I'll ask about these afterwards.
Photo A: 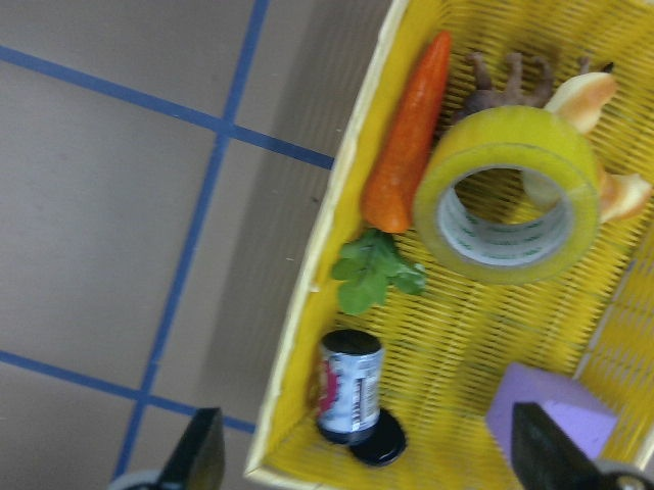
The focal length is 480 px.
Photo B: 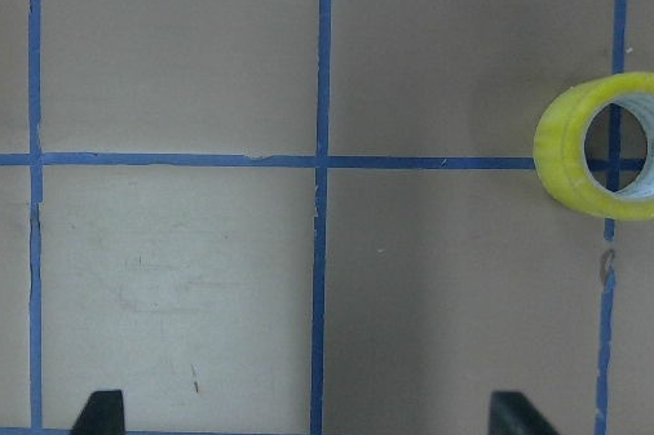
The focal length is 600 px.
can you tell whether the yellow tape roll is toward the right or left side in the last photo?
right
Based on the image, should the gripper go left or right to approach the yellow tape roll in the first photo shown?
right
